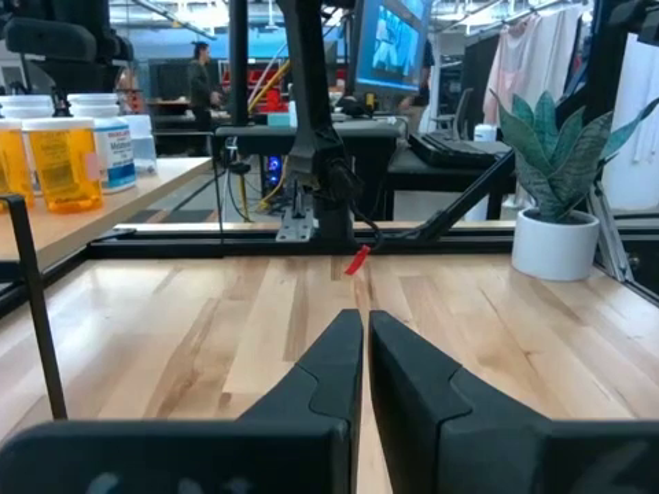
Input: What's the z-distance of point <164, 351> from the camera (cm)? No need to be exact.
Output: About 42 cm
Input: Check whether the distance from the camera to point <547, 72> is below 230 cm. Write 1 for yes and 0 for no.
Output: 0
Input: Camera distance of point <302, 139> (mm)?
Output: About 603 mm
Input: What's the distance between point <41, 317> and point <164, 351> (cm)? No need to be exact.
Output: About 18 cm
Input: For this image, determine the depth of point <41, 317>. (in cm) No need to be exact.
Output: About 24 cm
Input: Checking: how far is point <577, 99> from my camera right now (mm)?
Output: About 583 mm
